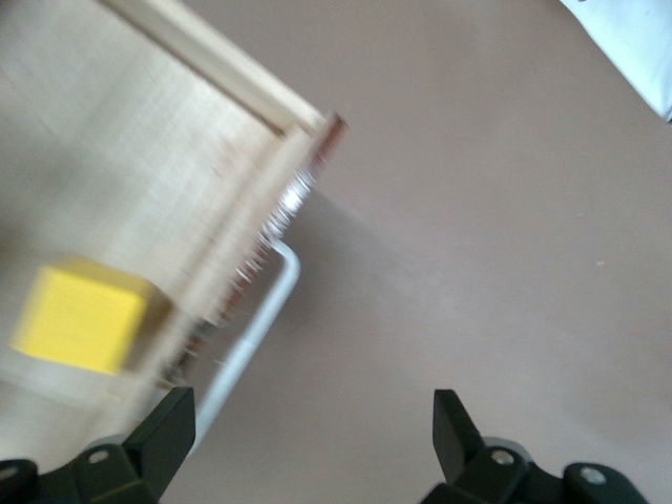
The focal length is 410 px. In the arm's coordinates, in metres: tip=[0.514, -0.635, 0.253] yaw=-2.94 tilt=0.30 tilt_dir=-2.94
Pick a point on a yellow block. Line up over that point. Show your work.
Yellow block: at (85, 309)
Going straight down, the gripper lands at: (254, 298)
Offset right in the image ≈ -0.105 m
Offset up in the image ≈ 0.031 m (measured parallel to the ground, though from here the point appears below the landing spot)
Image right, in the arm's axes = (cos(yaw), sin(yaw)) = (cos(-2.94), sin(-2.94)) = (-0.980, -0.200)
Image up, in the arm's axes = (-sin(yaw), cos(yaw)) = (0.200, -0.980)
Move = offset right × image right + offset up × image up = -0.105 × (-0.980, -0.200) + 0.031 × (0.200, -0.980) = (0.109, -0.009) m
New position = tip + move = (0.514, -0.635) + (0.109, -0.009) = (0.623, -0.644) m
Length of the move = √(0.109² + (-0.009)²) = 0.109 m
Lined up before moving (within 0.02 m)? 0.109 ≥ 0.02, so no
